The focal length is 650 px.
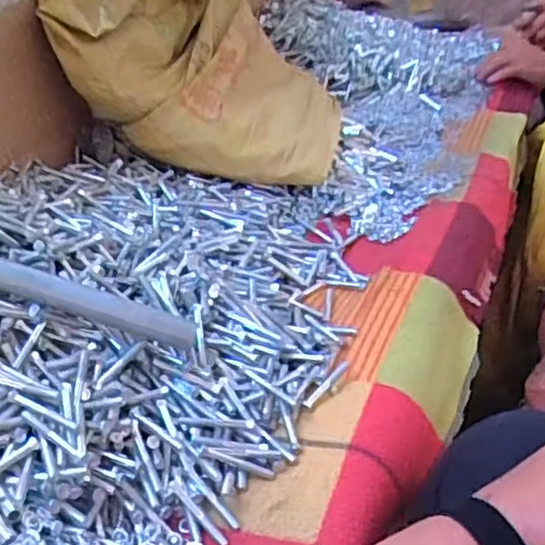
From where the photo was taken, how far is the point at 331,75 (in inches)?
48.73

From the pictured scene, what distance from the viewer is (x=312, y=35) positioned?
135.5cm

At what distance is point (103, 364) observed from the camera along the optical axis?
1.611 ft

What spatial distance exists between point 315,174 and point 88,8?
328 mm

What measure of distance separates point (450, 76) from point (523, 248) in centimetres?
35.3

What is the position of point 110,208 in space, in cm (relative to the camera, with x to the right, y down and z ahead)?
(-17.2, -6.5, 69.2)

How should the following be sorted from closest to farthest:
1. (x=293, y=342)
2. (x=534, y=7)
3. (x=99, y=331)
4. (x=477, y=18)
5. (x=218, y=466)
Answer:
(x=218, y=466), (x=99, y=331), (x=293, y=342), (x=534, y=7), (x=477, y=18)

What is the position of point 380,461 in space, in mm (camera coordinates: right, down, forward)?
(79, 142, 482)

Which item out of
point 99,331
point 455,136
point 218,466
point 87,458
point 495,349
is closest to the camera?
point 87,458

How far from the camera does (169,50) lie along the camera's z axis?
87.0 cm

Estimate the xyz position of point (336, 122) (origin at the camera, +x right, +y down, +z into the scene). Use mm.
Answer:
(86, -207, 986)

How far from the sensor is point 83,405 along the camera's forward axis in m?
0.45

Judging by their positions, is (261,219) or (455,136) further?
(455,136)

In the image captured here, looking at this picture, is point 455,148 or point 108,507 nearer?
point 108,507

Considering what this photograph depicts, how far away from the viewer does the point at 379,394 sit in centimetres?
54.4

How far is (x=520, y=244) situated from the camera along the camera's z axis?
108.2cm

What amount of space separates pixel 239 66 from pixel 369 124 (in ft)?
0.73

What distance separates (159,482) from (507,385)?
0.90 m

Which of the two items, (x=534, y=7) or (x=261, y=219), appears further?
(x=534, y=7)

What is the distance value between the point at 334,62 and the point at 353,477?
3.135ft

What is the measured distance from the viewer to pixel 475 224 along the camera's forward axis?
0.82 metres

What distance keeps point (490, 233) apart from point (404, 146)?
0.764ft

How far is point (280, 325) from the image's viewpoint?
60.0 cm
